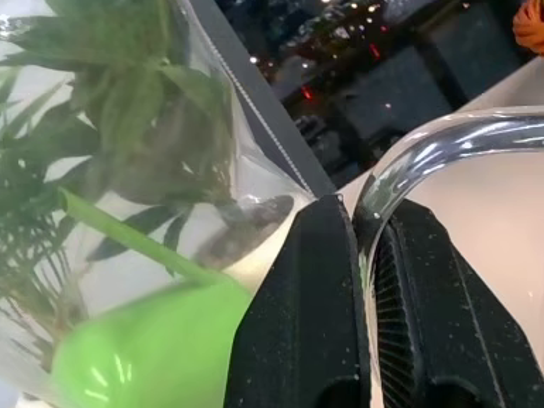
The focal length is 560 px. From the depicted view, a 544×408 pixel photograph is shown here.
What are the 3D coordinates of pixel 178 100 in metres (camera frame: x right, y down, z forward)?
(-0.042, -0.047, 0.249)

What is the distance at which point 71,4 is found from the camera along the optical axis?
22.6 cm

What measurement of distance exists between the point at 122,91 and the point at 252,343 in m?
0.191

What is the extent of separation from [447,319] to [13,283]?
224 millimetres

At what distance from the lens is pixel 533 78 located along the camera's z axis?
0.437 m

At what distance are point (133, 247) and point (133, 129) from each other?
51 millimetres

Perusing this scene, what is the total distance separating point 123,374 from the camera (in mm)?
229

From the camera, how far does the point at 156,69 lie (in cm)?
24.3

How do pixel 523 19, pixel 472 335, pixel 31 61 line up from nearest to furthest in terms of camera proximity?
1. pixel 472 335
2. pixel 31 61
3. pixel 523 19

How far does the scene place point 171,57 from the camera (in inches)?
9.75

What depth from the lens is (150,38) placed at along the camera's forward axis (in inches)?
9.48

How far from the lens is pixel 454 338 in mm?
63

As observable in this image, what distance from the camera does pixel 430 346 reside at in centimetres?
6.2

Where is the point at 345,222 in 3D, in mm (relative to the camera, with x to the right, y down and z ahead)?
(11, 3, 80)

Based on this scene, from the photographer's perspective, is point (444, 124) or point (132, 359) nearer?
point (444, 124)

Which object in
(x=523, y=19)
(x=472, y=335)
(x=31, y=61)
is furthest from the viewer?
(x=523, y=19)

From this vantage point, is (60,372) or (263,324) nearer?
(263,324)

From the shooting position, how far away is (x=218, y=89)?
267 millimetres

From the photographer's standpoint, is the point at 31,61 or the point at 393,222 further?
the point at 31,61

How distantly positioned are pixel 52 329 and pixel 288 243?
203 millimetres

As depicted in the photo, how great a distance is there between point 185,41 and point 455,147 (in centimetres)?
19.7

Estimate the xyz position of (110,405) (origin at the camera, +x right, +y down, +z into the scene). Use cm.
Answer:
(-6.4, 8.0, 22.9)
